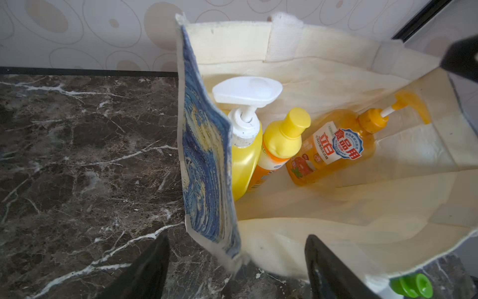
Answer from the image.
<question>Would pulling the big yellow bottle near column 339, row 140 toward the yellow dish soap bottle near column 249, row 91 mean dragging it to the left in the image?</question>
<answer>Yes</answer>
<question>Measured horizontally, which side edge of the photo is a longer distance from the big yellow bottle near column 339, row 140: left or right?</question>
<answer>Left</answer>
